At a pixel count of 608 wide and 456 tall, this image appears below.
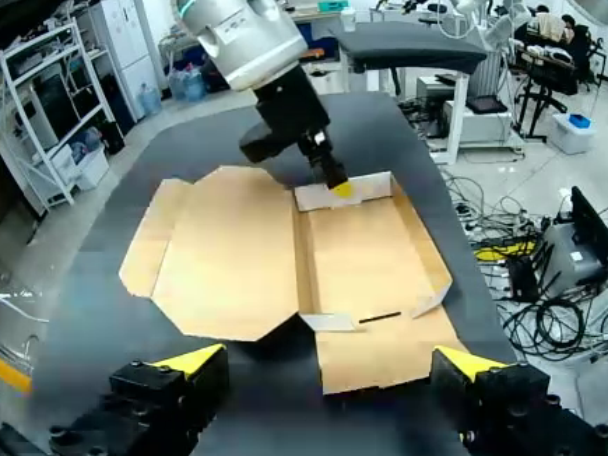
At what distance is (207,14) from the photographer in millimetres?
216

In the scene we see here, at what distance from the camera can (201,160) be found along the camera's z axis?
0.596 metres

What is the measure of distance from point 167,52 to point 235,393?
16.134 ft

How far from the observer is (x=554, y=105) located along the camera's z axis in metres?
2.054

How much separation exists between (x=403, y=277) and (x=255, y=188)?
8.48 inches

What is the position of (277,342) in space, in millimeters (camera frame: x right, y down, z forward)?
(-29, 118, 291)

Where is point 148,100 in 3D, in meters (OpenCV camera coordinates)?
(-2.145, -1.755, 3.373)

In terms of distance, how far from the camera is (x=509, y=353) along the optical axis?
227mm

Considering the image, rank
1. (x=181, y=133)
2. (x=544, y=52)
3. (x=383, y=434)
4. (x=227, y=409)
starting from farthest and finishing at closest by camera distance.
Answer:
(x=544, y=52), (x=181, y=133), (x=227, y=409), (x=383, y=434)

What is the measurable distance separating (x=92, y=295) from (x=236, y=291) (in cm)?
30.7

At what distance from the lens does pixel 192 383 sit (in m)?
0.076

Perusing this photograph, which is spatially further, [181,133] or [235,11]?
[181,133]

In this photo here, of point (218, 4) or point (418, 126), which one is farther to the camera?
point (418, 126)

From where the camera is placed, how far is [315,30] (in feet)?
11.823

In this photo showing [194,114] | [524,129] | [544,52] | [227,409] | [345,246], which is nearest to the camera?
[227,409]

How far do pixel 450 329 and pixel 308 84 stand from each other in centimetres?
29.6

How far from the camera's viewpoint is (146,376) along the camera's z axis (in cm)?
6.7

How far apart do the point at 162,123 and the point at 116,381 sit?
145.19 inches

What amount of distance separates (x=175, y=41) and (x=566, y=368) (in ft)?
17.337

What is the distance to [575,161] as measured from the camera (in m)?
1.572

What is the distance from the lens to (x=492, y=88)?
155.5 centimetres

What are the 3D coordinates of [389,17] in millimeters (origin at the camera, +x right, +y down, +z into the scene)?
(1072, -2897, 3158)

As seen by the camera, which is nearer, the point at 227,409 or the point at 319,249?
the point at 227,409
